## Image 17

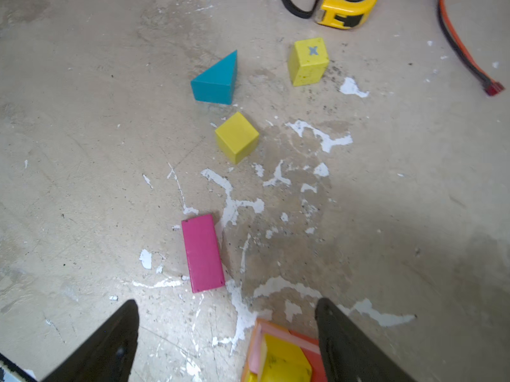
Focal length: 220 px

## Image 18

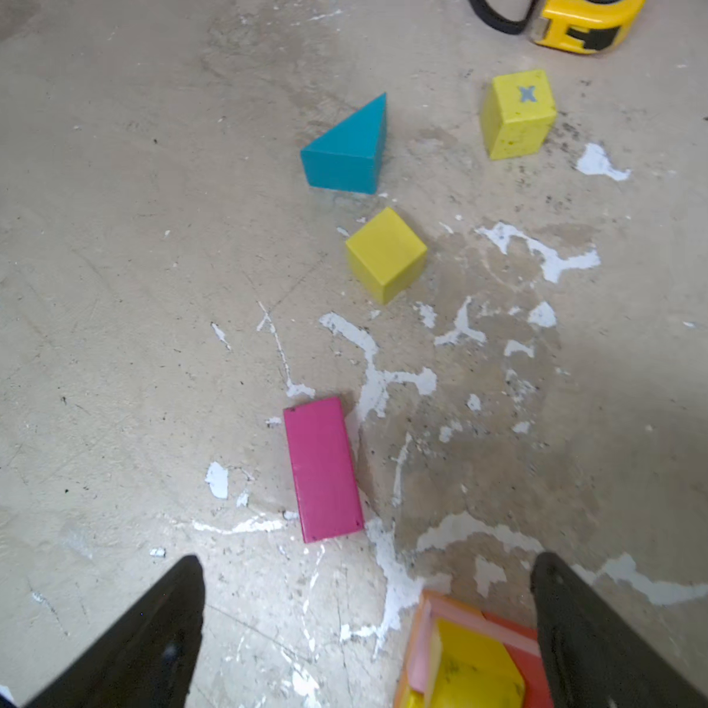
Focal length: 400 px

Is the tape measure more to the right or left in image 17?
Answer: Right
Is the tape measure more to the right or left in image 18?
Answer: Right
